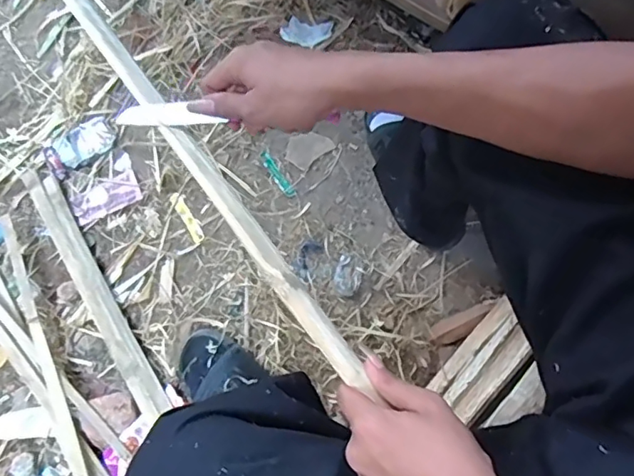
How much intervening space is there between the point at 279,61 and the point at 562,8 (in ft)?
0.685

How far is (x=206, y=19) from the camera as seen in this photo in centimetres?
93.5

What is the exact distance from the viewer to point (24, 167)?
91.3 cm

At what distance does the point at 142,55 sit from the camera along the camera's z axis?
93.5cm

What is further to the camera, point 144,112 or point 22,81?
point 22,81

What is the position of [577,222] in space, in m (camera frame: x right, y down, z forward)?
(0.185, -0.011, 0.385)

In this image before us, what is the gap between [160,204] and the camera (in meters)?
0.895

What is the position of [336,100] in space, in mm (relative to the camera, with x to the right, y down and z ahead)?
(14, -98, 387)

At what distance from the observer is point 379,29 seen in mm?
933

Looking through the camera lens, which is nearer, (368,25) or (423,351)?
(423,351)

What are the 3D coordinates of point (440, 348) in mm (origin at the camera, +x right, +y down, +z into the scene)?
(187, 167, 820)

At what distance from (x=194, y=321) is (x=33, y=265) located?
28.4 cm

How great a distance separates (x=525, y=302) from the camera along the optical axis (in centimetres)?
45.5

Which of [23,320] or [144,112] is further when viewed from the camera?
[23,320]

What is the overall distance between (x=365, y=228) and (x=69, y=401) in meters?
0.518

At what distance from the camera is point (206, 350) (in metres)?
0.809

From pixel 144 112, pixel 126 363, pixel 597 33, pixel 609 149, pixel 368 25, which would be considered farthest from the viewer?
pixel 368 25

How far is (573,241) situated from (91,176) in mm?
769

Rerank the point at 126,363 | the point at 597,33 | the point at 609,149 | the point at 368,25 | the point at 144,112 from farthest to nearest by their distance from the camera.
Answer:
the point at 368,25, the point at 126,363, the point at 144,112, the point at 597,33, the point at 609,149

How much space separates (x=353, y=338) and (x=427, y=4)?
0.478 metres

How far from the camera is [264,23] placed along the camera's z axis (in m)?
0.945

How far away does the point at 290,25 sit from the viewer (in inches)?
37.21

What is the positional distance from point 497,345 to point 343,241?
0.321m
